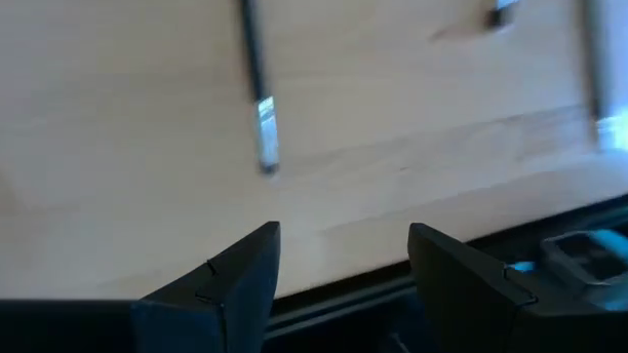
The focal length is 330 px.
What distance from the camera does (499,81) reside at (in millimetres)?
181

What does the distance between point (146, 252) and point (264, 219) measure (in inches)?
2.32

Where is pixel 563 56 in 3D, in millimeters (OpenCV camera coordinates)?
(142, -68, 188)

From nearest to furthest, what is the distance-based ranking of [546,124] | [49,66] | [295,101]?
[49,66] → [295,101] → [546,124]

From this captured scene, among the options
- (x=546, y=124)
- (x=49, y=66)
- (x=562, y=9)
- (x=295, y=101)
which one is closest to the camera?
(x=49, y=66)

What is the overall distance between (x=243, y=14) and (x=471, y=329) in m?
0.125

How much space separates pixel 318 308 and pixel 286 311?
21 millimetres

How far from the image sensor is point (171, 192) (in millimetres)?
150

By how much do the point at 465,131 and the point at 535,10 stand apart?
6.8cm

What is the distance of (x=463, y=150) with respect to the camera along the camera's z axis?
7.74 inches

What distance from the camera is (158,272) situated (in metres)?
0.167

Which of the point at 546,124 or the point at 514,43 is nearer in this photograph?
the point at 514,43

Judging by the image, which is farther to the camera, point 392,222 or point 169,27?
point 392,222

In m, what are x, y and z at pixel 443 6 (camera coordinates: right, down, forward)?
(0.059, -0.077, 0.151)

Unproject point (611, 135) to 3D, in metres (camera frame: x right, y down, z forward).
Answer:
(0.214, -0.029, 0.237)

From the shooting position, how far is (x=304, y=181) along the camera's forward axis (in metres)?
0.170

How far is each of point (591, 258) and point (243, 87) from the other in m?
0.261

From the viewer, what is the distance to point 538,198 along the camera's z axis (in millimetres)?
244

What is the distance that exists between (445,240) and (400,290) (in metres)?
0.160

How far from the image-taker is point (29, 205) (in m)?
0.132

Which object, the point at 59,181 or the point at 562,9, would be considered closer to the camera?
the point at 59,181

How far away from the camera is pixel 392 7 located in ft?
0.471

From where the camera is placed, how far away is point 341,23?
13.9 cm
